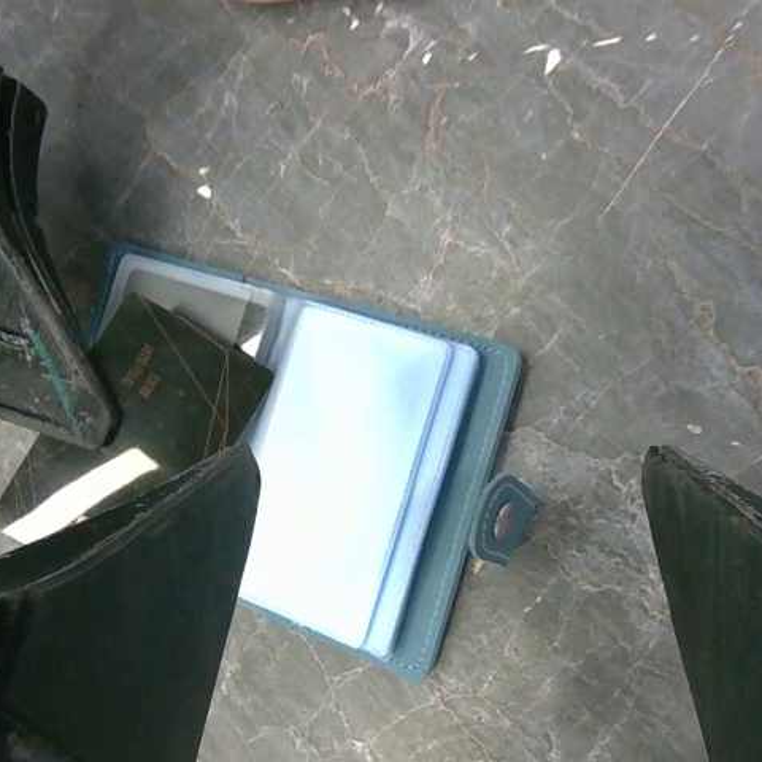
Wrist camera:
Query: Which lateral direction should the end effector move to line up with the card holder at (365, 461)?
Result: left
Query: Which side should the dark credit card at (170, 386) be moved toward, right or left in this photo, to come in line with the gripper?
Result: right
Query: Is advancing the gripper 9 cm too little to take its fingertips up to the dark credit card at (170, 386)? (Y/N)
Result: N
